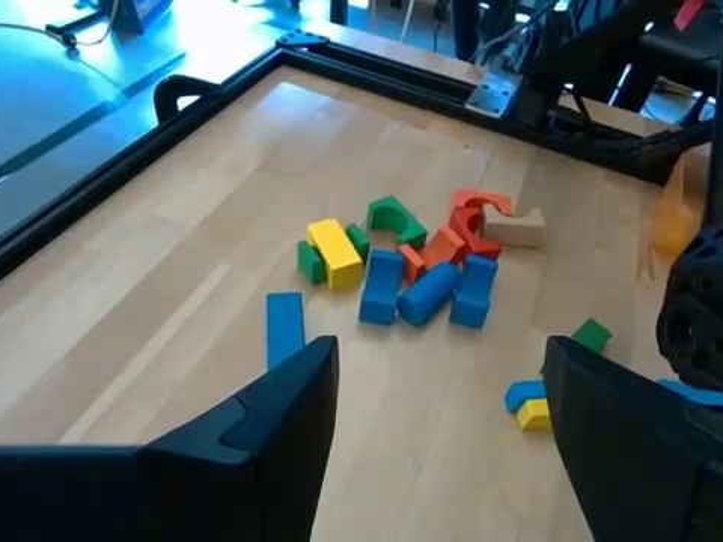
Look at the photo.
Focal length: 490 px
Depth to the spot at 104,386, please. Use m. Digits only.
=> 0.367
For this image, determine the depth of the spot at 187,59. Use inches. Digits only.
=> 102.9
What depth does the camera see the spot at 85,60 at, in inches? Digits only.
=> 98.8
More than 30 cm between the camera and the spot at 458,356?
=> yes
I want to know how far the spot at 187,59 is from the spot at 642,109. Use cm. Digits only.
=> 239.1
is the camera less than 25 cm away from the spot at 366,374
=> no
